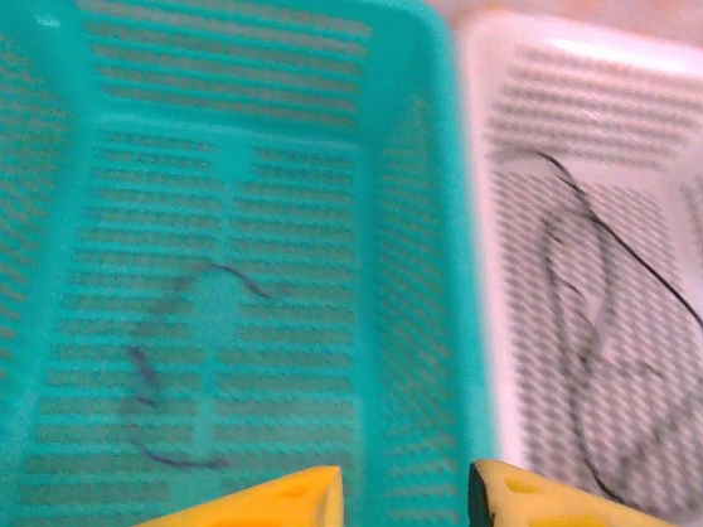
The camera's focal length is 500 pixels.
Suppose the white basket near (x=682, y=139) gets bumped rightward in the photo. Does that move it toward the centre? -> No
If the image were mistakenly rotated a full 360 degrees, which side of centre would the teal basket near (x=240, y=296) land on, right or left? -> Left
